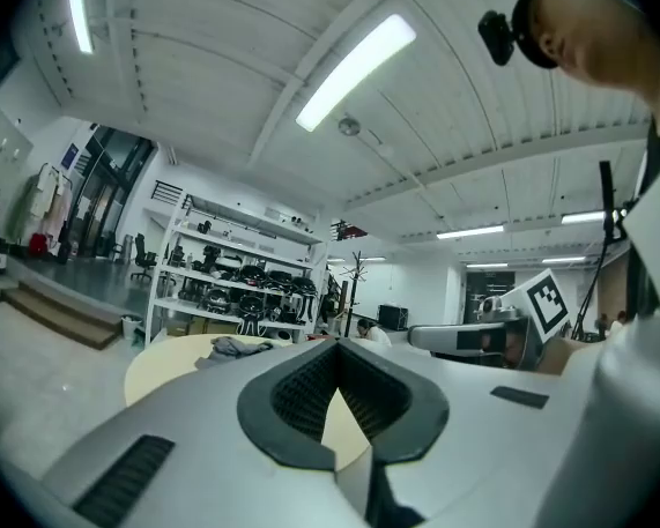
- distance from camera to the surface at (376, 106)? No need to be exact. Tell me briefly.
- The surface at (376, 106) is at a depth of 1.3 m.
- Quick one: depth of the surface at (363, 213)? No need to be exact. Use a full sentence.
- Measured from the camera, the surface at (363, 213) is 3.7 m away.
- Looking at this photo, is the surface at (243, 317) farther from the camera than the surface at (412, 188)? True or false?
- False.
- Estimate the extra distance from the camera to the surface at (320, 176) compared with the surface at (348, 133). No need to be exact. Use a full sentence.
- Along the depth axis, the surface at (320, 176) lies beyond the surface at (348, 133) by 1.4 m.
